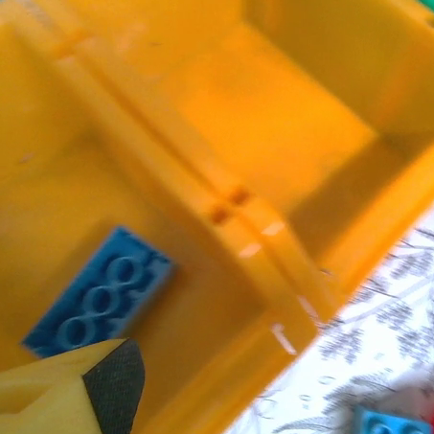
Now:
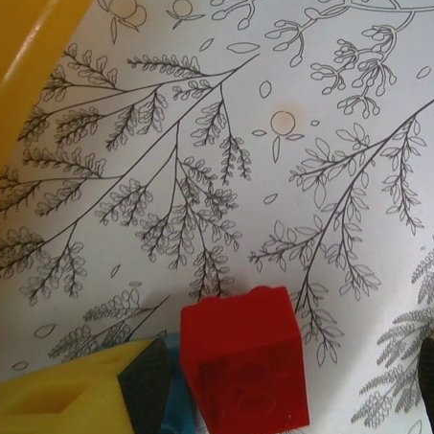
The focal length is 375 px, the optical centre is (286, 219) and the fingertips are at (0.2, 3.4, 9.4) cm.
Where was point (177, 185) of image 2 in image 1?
[426, 314]
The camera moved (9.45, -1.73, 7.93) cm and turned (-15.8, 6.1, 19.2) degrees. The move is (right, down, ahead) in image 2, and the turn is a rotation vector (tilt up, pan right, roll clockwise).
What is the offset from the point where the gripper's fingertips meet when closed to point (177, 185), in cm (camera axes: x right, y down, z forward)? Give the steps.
Match in image 1: (426, 314)
Lens distortion: small
Without the rotation = (426, 314) rotated by (15.8, -6.1, -19.2) degrees = (386, 167)
Disparity in x = 386 - 177 = 209 px
Pixels from centre = 386 - 286 = 100 px
Depth = (focal length · move right - pixels from centre · move ahead) / disparity = (375 · 9.45 - 100 · 7.93) / 209 = (3543.75 - 793) / 209 = 2750.75 / 209 = 13.2 cm
Right of the camera = (x - centre x) · depth / focal length = (177 - 286) · 13.2 / 375 = -3.8 cm
Down from the camera = (y - centre y) · depth / focal length = (185 - 219) · 13.2 / 375 = -1.2 cm
Offset = (right, down, depth) - fingertips = (-3.8, -1.2, 13.2) - (0.2, 3.4, 9.4) = (-4.0, -4.6, 3.8) cm
If I closed now, would that point be between the fingertips? no
